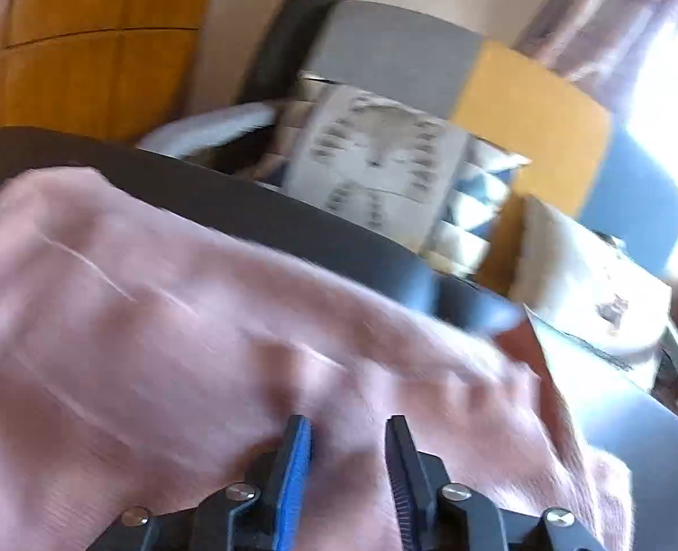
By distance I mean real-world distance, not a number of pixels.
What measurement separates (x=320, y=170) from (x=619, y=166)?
2.458 feet

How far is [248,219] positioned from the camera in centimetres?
27.2

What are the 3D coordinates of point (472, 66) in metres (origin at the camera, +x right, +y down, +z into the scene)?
(0.300, -0.499, 0.669)

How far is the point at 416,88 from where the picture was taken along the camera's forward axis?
0.709m

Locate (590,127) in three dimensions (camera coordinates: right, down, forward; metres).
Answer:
(0.604, -0.394, 0.644)

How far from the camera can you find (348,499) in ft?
0.345

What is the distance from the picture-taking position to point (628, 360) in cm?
59.3

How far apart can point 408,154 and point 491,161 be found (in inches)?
6.87

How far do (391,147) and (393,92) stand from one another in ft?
0.587

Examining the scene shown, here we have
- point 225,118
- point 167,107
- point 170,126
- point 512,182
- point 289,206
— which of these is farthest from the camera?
point 167,107

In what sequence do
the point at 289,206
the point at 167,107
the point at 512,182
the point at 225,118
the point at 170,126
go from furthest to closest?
the point at 167,107 → the point at 512,182 → the point at 225,118 → the point at 170,126 → the point at 289,206

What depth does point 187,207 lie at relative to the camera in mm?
266

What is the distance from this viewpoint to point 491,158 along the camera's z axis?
0.647m

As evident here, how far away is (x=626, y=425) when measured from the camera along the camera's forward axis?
0.214 m

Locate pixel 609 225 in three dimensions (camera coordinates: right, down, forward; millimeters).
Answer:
(688, -159, 701)

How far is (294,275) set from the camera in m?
0.181

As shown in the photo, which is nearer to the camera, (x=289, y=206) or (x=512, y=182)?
(x=289, y=206)

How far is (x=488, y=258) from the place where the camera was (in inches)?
29.42

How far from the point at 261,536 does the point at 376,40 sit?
2.954 ft

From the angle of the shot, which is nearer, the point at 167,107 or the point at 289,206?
the point at 289,206

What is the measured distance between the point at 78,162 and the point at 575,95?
3.188 feet

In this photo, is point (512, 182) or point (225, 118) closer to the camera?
point (225, 118)

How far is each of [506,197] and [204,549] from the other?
0.822 metres
